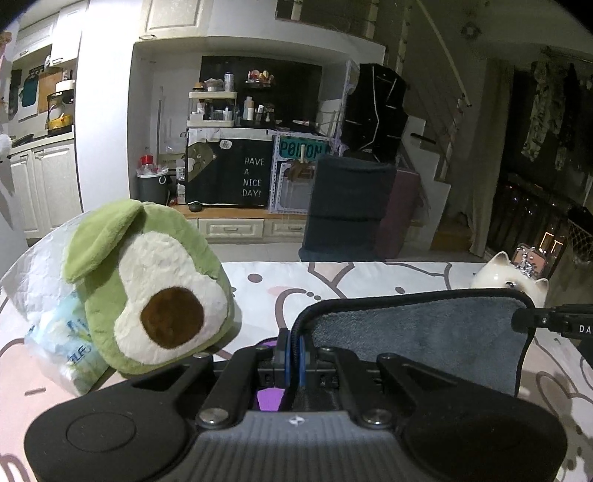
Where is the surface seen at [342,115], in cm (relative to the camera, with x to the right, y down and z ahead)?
(31.8, -105.7, 166.0)

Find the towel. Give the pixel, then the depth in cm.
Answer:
(414,333), 19.7 cm

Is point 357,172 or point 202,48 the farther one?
point 202,48

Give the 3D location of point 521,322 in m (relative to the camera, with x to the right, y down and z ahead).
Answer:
(0.220, 0.050, 0.199)

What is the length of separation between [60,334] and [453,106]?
2.647m

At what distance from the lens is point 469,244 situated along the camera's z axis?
8.537 ft

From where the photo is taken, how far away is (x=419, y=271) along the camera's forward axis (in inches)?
21.92

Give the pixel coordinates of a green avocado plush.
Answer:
(148,285)

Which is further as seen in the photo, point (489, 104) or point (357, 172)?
point (489, 104)

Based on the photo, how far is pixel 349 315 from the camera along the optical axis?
0.181 metres

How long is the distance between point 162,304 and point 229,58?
7.175 ft

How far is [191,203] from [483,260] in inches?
113.82

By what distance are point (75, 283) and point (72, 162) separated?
1970 millimetres

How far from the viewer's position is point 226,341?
0.337 meters

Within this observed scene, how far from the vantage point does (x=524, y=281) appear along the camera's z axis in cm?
38.7

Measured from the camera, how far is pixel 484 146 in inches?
89.08

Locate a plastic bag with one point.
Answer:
[55,333]

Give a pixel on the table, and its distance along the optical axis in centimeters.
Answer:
(333, 281), 48.0 centimeters

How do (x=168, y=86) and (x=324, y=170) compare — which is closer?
(x=324, y=170)

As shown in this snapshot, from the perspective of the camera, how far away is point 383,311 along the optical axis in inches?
7.47

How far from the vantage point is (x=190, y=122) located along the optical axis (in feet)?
5.228
